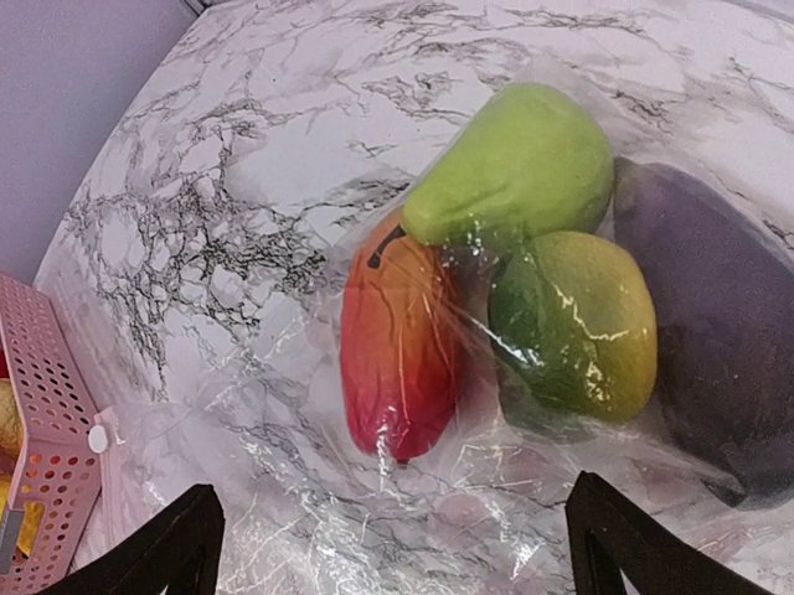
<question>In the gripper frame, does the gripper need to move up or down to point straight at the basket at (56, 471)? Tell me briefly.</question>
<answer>Shift down.</answer>
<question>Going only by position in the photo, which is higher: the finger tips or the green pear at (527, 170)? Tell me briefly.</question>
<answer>The green pear at (527, 170) is higher in the photo.</answer>
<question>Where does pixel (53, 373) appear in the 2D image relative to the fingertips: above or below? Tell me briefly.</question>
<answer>In the 2D image, pixel (53, 373) is above the fingertips.</answer>
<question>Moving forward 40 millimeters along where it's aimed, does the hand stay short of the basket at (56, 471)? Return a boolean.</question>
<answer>true</answer>
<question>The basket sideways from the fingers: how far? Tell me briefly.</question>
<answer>Looks like 232 millimeters to the left.</answer>
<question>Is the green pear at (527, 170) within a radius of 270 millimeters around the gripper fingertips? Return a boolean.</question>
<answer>true</answer>
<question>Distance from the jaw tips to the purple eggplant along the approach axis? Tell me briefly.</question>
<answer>32 millimeters in the pointing direction.</answer>
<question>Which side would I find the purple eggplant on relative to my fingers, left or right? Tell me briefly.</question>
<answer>Confirmed: right.</answer>
